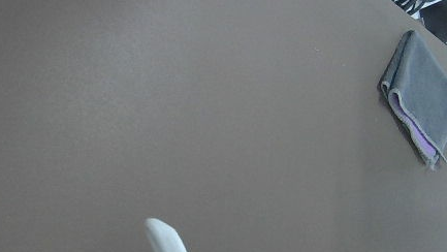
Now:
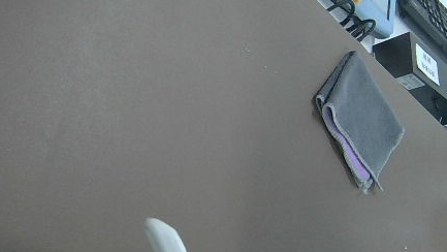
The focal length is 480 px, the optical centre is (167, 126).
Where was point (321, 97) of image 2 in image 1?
[386, 83]
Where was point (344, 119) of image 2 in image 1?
[409, 101]
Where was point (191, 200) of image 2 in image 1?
[285, 201]
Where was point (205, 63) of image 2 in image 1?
[283, 70]
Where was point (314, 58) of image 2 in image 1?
[376, 44]
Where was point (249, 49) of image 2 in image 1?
[318, 48]
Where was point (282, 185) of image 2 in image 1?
[359, 174]
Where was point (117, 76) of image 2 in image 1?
[212, 99]
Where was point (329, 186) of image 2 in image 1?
[400, 167]
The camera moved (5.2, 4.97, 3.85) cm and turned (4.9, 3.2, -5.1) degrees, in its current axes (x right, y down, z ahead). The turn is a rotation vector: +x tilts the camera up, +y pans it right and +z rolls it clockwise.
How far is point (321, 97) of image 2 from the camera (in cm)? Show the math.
In image 1: (386, 83)
Lens distortion: small
Without the rotation = (386, 83) rotated by (-4.9, -3.2, 5.1) degrees = (355, 143)
Parallax in y = 143 - 97 = 46 px
Pixels from centre = 143 - 126 = 17 px
Depth = (focal length · move down - pixels from centre · move ahead) / parallax = (480 · 4.97 - 17 · 3.85) / 46 = (2385.6 - 65.45) / 46 = 2320.15 / 46 = 50.4 cm
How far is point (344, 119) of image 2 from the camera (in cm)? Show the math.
In image 1: (409, 101)
Lens distortion: small
Without the rotation = (409, 101) rotated by (-4.9, -3.2, 5.1) degrees = (376, 162)
Parallax in y = 162 - 119 = 43 px
Pixels from centre = 162 - 126 = 36 px
Depth = (focal length · move down - pixels from centre · move ahead) / parallax = (480 · 4.97 - 36 · 3.85) / 43 = (2385.6 - 138.6) / 43 = 2247 / 43 = 52.3 cm
